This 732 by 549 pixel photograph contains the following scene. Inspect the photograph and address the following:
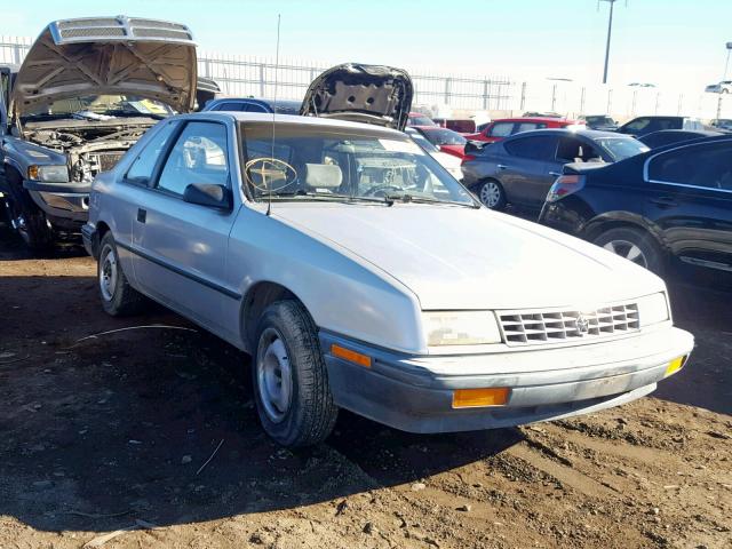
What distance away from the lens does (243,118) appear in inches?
176

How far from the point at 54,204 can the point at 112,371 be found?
350 centimetres

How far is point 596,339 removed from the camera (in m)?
3.24

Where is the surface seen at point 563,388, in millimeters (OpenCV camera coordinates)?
(809, 467, 3064)

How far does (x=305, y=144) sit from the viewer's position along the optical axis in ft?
14.7

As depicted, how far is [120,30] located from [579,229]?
4691 mm

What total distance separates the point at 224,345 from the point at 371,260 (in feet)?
7.06

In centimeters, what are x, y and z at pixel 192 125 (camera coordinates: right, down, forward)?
(-112, -96, 482)

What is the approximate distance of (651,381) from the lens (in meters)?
3.42

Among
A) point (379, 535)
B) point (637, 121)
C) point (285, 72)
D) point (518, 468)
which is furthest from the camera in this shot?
point (285, 72)

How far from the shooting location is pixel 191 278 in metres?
4.31

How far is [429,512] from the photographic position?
307cm

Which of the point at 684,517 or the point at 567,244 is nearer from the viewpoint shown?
the point at 684,517

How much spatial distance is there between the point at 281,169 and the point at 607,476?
2.34 m

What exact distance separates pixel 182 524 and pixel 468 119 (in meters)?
24.8

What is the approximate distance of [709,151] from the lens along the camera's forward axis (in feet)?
20.3

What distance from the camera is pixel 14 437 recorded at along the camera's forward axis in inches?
144

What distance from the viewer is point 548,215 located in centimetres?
723

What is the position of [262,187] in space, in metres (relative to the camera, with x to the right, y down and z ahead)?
(-0.57, -0.48, 4.12)

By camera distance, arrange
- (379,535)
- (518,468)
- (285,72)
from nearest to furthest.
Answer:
(379,535), (518,468), (285,72)

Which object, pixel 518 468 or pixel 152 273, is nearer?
pixel 518 468

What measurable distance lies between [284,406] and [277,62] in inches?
81.2

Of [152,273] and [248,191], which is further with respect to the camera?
[152,273]
